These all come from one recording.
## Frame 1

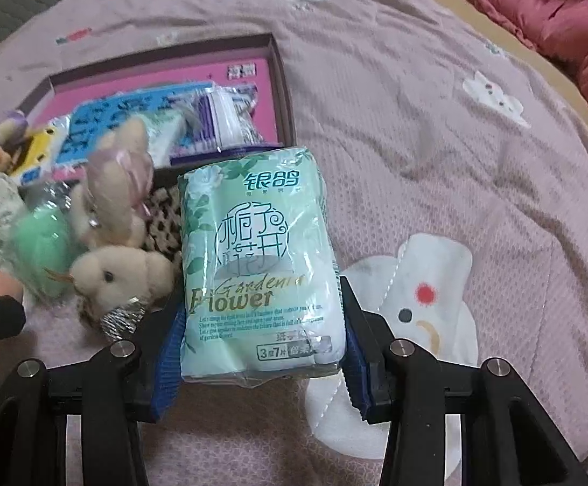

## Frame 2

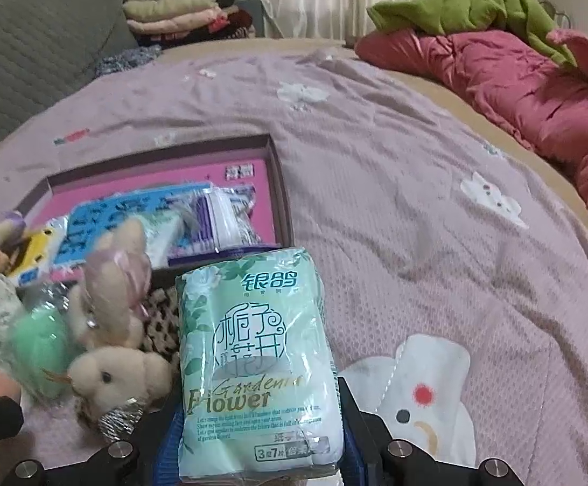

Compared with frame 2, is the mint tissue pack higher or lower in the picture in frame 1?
higher
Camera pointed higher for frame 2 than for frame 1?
yes
